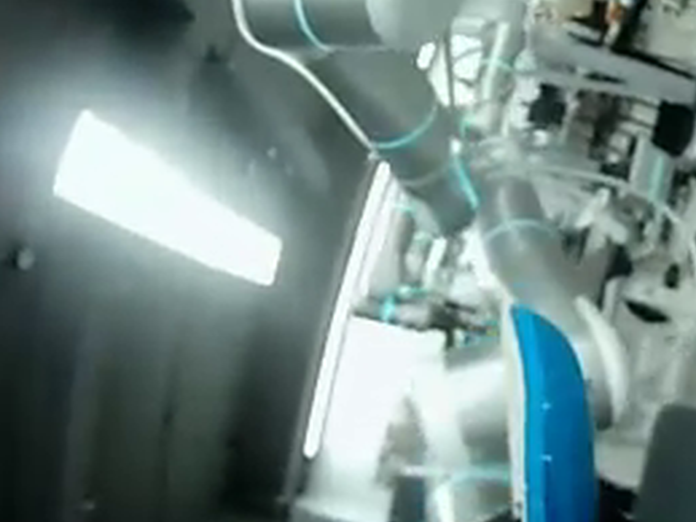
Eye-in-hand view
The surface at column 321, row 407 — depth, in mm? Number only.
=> 5044
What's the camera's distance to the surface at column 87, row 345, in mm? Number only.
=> 3099
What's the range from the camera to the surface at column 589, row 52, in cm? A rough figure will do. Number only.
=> 188
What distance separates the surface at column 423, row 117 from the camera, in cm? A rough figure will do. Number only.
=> 56
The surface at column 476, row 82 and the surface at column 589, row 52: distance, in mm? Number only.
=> 498
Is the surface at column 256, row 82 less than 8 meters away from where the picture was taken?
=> yes
